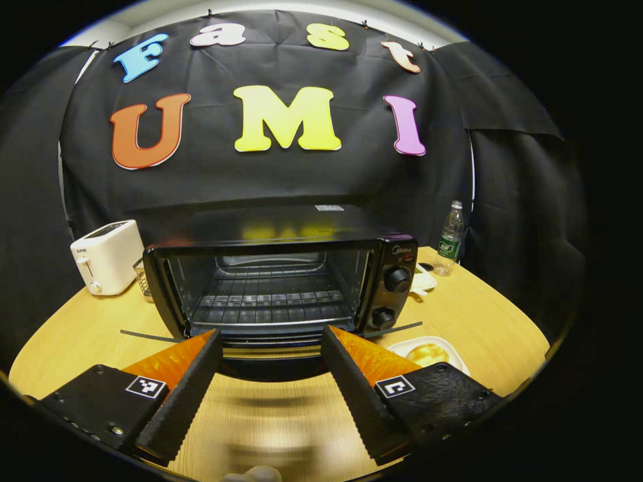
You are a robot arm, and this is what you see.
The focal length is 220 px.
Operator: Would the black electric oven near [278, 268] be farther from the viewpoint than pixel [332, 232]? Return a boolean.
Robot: true
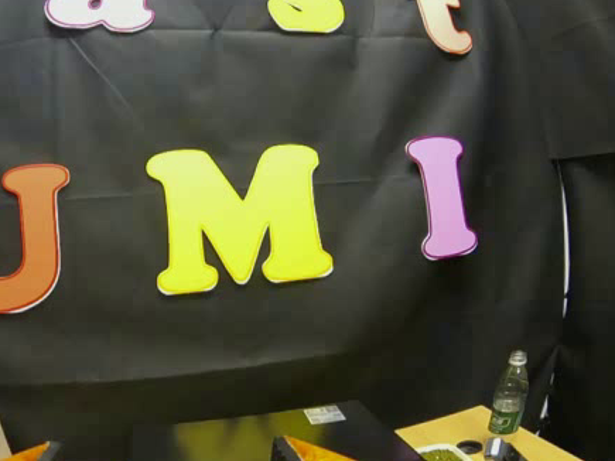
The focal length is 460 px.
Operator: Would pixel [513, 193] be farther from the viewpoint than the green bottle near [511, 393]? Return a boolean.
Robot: true
